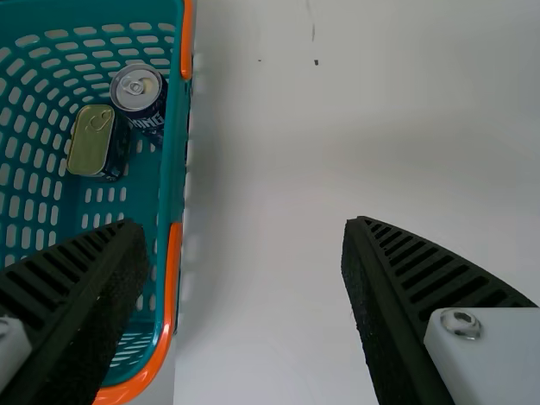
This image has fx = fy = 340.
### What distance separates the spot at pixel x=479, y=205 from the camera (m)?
0.292m

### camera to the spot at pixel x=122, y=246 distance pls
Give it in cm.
9.9cm

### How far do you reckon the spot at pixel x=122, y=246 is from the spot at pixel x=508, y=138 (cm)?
33.7cm

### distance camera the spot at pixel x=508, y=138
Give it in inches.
11.9in

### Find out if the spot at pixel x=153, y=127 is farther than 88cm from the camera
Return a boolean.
false

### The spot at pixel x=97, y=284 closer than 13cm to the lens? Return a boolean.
true

